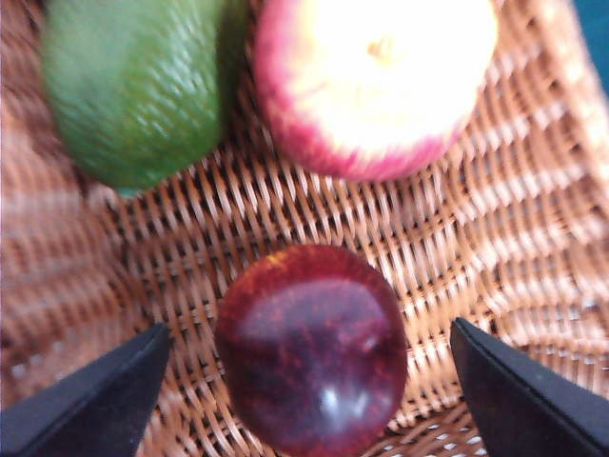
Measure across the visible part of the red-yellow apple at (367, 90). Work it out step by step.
True span ≈ 6.2 cm
Endpoints: (257, 90), (481, 90)
Span in the image = 481 − 257 = 224 px
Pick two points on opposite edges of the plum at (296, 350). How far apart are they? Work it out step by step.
True span ≈ 5.4 cm
Endpoints: (217, 350), (406, 350)
Span in the image = 406 − 217 = 189 px
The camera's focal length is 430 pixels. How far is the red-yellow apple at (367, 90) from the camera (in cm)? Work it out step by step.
Distance = focal length × true span / span in the image = 430 × 6.2 / 224 = 11.9 cm
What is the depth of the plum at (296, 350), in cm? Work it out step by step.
Distance = focal length × true span / span in the image = 430 × 5.4 / 189 = 12.3 cm
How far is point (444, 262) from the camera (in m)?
0.181
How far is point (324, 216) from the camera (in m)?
0.174
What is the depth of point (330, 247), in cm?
13.3
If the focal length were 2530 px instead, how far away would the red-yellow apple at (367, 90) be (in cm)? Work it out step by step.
Distance = focal length × true span / span in the image = 2530 × 6.2 / 224 = 70.0 cm
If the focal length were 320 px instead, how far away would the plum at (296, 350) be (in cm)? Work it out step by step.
Distance = focal length × true span / span in the image = 320 × 5.4 / 189 = 9.1 cm
